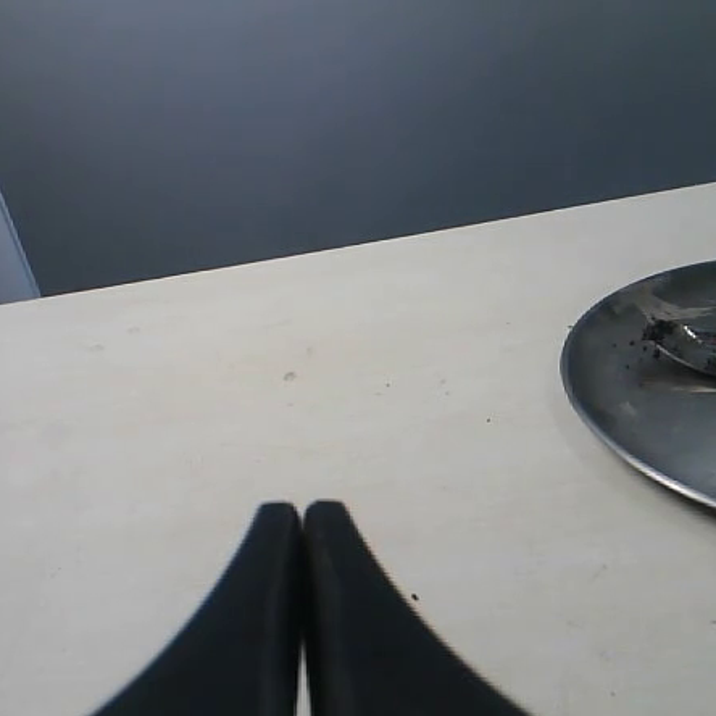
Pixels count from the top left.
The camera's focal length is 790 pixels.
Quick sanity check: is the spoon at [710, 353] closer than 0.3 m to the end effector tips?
No
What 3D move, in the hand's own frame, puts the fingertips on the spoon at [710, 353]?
0.239 m to the right / 0.091 m down / 0.330 m forward
